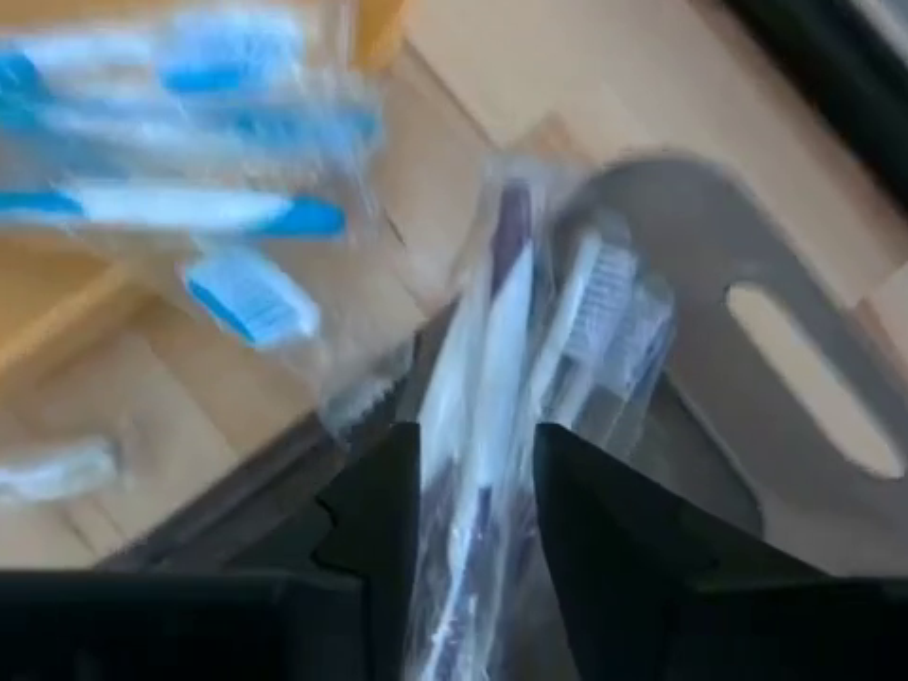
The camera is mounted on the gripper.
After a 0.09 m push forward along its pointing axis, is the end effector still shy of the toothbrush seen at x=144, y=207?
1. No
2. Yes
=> 1
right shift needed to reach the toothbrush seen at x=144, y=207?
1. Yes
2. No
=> 2
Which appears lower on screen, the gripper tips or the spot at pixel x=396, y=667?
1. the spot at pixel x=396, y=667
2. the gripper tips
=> 1
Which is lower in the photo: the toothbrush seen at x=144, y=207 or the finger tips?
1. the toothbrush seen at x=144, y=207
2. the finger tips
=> 2
